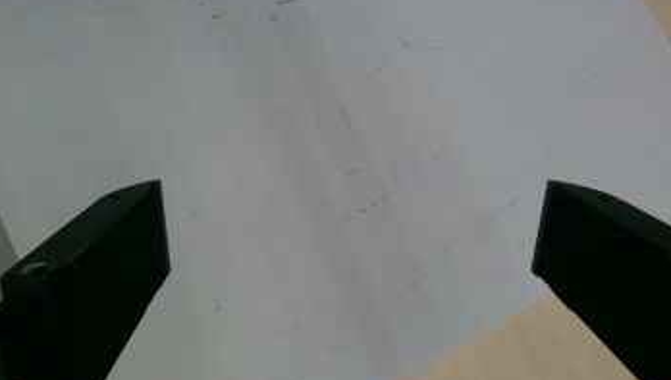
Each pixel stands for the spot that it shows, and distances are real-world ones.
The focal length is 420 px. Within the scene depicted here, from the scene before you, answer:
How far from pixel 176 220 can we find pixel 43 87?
0.129 meters

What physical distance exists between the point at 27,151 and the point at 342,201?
21.5 cm

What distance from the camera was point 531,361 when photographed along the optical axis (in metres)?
0.321

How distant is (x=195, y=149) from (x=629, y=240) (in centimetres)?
25.7

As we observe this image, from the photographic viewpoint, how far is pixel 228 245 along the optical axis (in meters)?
0.283

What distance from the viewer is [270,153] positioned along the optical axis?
11.45 inches

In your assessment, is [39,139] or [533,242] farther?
[533,242]

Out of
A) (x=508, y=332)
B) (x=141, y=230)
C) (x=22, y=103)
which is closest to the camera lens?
(x=141, y=230)

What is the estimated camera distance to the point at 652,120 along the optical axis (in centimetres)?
33.5

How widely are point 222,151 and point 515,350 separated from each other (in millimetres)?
258

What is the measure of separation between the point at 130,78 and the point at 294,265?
0.172m

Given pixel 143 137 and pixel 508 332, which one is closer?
pixel 143 137

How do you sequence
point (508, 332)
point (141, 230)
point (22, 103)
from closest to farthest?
1. point (141, 230)
2. point (22, 103)
3. point (508, 332)

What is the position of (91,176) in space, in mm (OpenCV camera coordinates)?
(-165, -9, 272)

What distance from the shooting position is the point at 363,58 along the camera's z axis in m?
0.305

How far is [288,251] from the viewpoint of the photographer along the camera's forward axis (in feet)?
0.945

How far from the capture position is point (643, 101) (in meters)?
0.335

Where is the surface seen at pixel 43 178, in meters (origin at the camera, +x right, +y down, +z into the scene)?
(-0.196, -0.008, 0.268)

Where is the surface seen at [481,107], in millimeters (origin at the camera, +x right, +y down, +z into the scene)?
(108, -62, 316)

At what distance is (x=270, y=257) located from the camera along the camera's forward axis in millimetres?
286

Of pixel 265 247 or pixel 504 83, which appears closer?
pixel 265 247

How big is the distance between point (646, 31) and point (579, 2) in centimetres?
5.9

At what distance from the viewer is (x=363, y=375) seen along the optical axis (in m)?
0.290
